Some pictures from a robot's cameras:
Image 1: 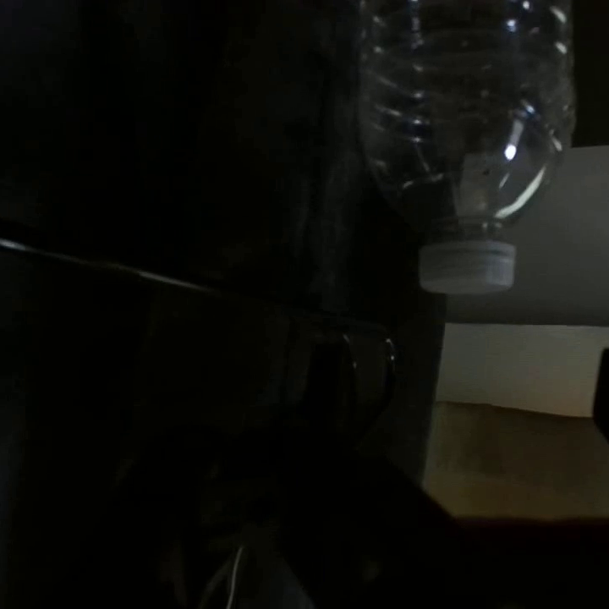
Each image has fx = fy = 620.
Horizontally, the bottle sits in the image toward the right.
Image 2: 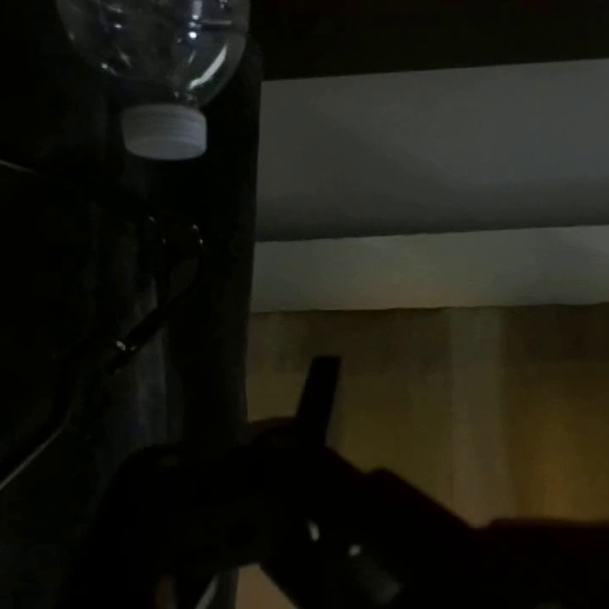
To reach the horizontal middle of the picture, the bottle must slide right.
